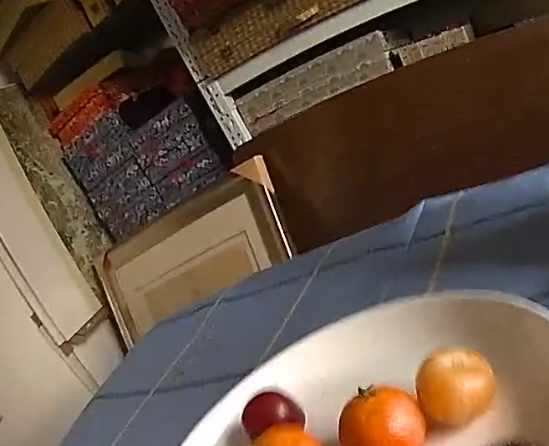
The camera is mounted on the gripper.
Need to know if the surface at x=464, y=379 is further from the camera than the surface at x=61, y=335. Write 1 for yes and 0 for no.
0
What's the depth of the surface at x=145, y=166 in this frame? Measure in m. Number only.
1.52
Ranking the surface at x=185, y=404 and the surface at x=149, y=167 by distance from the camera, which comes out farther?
surface at x=149, y=167
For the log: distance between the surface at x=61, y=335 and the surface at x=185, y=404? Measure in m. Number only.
1.14
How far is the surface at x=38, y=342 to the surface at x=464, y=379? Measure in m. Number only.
1.41
